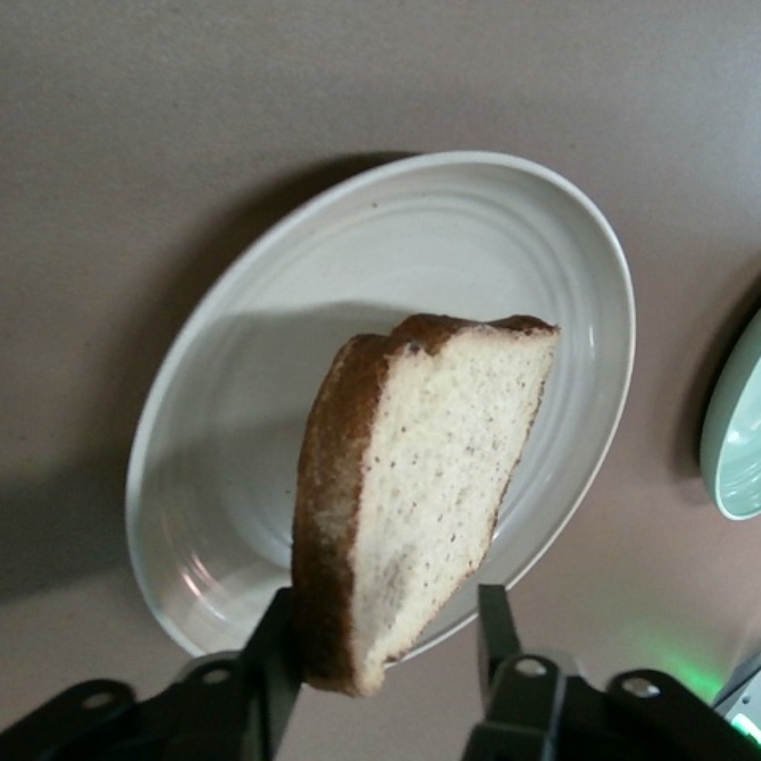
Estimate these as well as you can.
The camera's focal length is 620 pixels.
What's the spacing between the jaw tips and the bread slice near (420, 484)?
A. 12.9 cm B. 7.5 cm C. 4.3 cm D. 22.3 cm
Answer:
C
